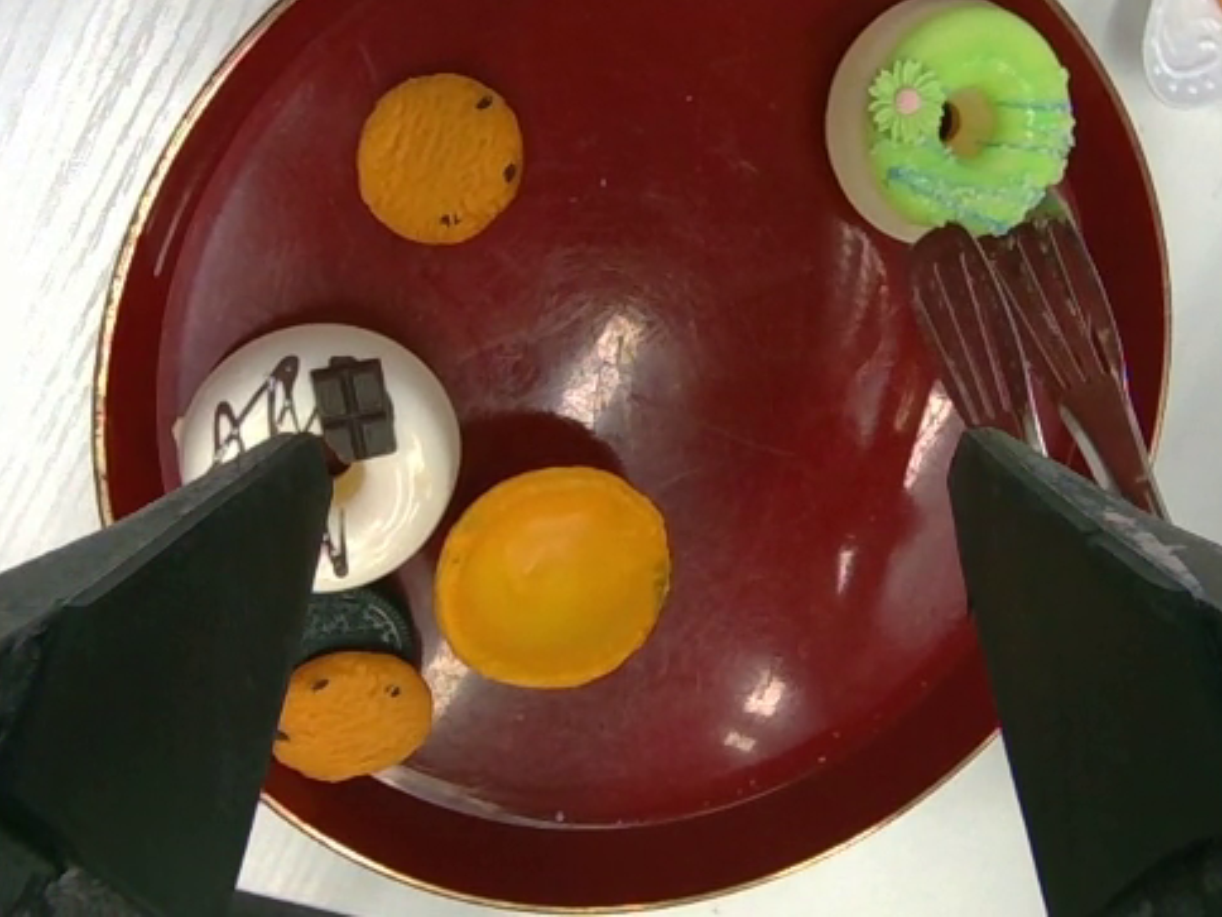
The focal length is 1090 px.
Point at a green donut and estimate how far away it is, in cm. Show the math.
Position in the image: (970, 77)
Opposite edges: (970, 3), (970, 231)
Size in pixels = 231 - 3 = 228 px
Actual size: about 6.0 cm
Distance from the camera = focal length * actual size / size in pixels = 1090 * 6.0 / 228 = 28.7 cm
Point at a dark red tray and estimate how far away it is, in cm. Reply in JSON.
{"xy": [660, 334], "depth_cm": 31.1}
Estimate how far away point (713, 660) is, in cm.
34.0
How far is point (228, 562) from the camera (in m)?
0.113
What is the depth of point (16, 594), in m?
0.089
